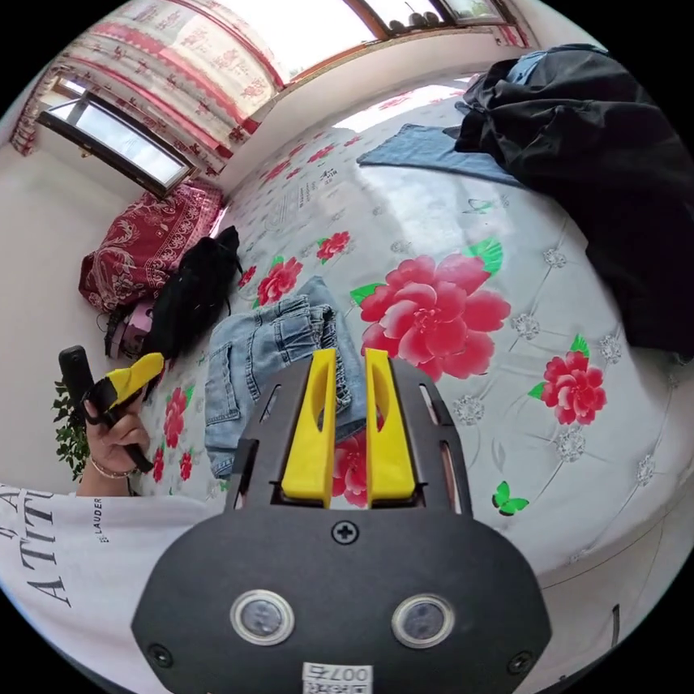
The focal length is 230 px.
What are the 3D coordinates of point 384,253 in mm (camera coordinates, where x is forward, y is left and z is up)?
(450, -79, 193)

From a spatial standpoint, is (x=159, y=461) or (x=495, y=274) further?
(x=159, y=461)

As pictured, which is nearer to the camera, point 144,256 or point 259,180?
point 144,256

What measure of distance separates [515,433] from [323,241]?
0.595 metres

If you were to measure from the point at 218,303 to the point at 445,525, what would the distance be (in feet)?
2.812

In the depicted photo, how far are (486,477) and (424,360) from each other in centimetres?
18.1

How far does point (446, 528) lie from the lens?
43 mm

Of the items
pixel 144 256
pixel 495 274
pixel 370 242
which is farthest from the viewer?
pixel 144 256

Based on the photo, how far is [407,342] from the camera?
348 mm

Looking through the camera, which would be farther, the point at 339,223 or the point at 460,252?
the point at 339,223

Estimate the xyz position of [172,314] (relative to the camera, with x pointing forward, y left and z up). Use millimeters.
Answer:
(682, 633, 127)

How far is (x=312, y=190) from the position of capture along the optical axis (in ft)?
2.583

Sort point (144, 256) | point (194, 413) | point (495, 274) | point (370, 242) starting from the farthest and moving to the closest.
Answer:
point (144, 256) → point (194, 413) → point (370, 242) → point (495, 274)

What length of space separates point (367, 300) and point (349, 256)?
0.489 ft

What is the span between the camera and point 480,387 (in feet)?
0.889

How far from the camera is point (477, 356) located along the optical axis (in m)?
0.287

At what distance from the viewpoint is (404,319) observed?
1.204 ft

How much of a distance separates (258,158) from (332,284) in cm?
191.3

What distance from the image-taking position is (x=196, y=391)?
653 millimetres

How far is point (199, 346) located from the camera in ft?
2.508

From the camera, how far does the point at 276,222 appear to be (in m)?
0.837

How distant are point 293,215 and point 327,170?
11.27 inches

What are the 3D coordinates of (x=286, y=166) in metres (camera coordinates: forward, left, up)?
(1.187, 0.374, 1.169)
